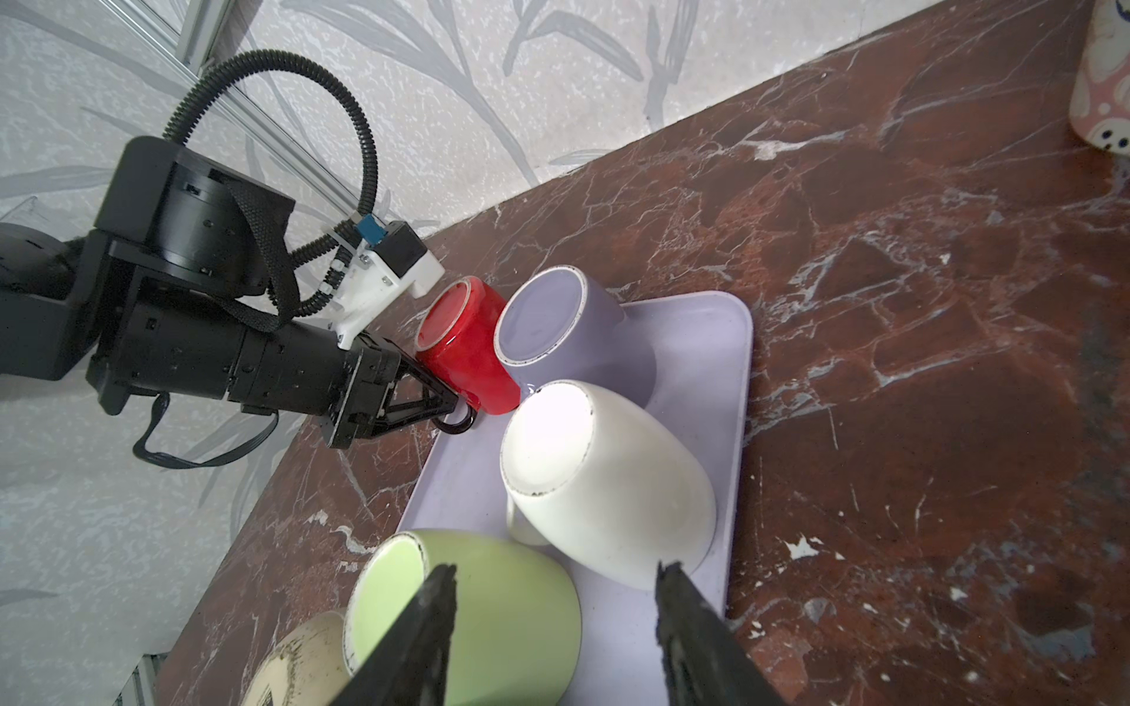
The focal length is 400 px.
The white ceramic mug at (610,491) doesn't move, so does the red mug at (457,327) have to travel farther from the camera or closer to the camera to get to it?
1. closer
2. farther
1
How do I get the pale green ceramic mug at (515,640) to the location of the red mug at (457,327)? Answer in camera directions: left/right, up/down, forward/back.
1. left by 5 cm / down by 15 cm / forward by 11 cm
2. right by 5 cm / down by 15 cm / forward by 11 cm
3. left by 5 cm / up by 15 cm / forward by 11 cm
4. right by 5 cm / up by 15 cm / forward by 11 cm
3
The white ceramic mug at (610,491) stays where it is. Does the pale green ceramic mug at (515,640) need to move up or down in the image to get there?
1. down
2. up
2
